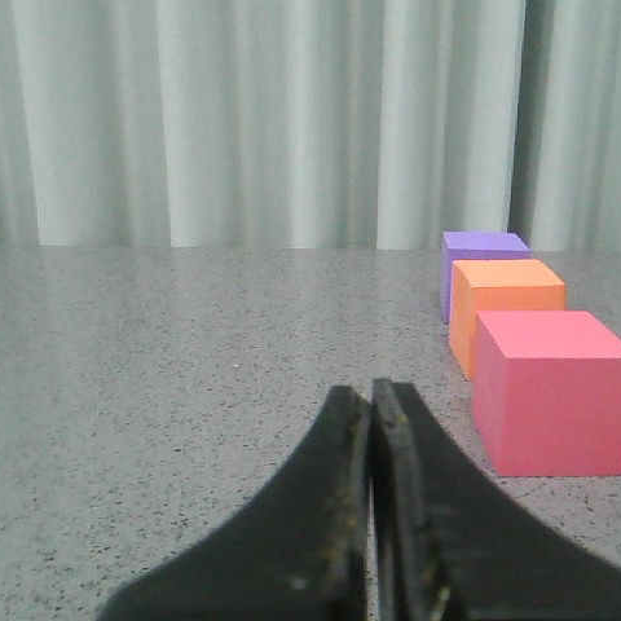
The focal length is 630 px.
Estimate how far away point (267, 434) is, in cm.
32.9
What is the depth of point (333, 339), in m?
0.455
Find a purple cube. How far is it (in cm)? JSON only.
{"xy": [461, 245], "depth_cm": 48.0}
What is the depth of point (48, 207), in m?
0.694
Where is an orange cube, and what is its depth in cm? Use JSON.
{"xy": [515, 283], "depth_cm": 38.1}
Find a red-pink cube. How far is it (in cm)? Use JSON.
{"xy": [555, 381], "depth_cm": 28.2}
